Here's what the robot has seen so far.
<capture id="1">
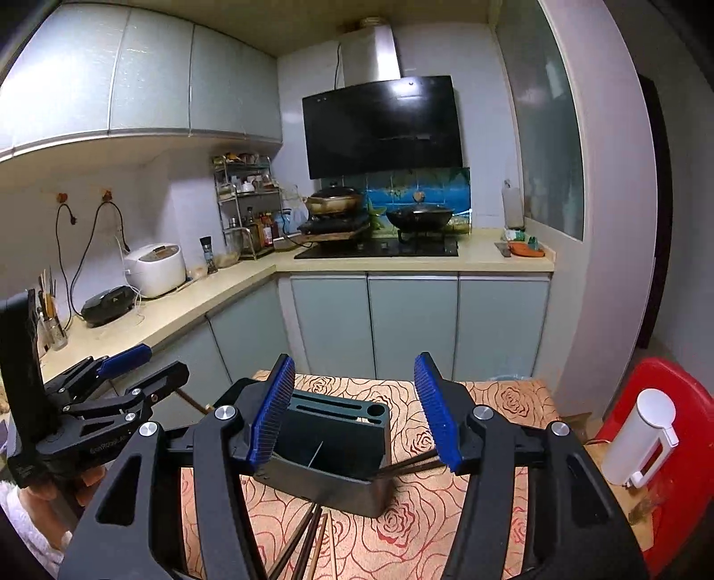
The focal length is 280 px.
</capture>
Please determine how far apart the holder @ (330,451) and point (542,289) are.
98 cm
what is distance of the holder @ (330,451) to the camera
29 cm
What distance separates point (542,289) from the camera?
88 cm
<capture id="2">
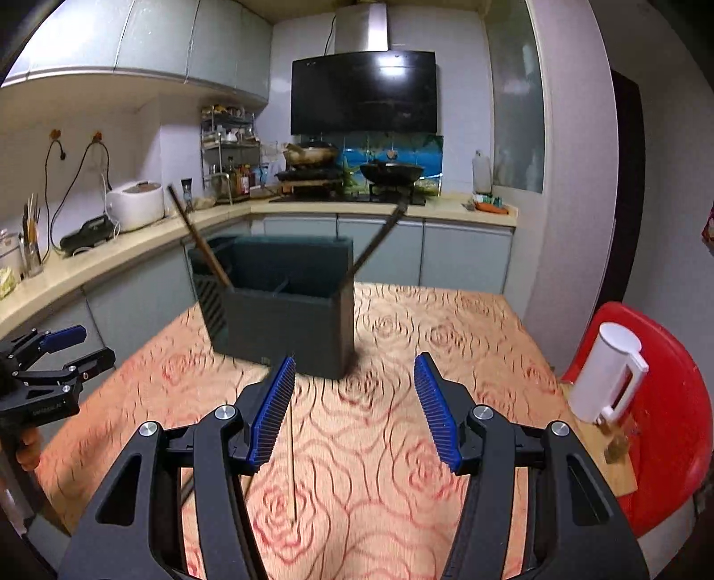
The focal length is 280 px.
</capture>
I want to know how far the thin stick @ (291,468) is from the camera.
21 cm
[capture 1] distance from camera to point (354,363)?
129 cm
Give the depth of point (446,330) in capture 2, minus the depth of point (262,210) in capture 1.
-108 cm
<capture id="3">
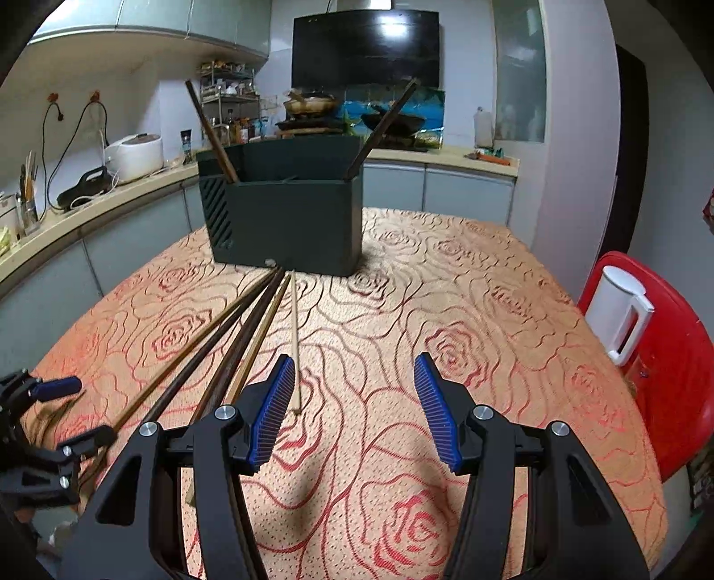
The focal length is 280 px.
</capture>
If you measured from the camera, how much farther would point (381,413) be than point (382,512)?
6 cm
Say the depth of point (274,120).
141 cm
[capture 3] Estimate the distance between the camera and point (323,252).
31 cm
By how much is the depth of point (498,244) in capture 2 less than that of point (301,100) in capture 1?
39 cm
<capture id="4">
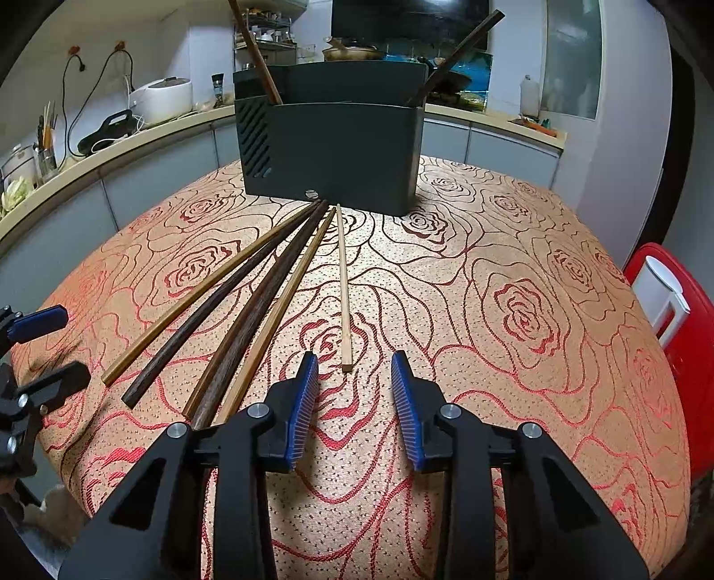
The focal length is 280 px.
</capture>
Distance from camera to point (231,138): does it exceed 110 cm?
no
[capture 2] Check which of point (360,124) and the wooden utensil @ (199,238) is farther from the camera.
point (360,124)
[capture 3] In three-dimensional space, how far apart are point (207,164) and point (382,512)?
39 cm
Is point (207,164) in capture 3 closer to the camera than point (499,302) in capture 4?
no
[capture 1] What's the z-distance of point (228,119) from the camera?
107 cm
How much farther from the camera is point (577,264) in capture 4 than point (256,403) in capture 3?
15 cm
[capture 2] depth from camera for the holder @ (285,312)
30 cm
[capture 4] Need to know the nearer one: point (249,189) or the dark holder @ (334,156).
the dark holder @ (334,156)
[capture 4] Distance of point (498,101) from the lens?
109 cm
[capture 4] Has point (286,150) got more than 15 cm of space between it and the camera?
yes
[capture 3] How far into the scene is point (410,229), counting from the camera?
47 cm
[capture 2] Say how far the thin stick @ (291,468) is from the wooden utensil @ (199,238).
26 cm
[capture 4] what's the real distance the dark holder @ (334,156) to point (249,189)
13 cm
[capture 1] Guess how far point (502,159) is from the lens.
120 cm
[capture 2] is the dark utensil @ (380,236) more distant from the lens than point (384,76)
no
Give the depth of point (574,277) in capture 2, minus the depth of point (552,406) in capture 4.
60 cm
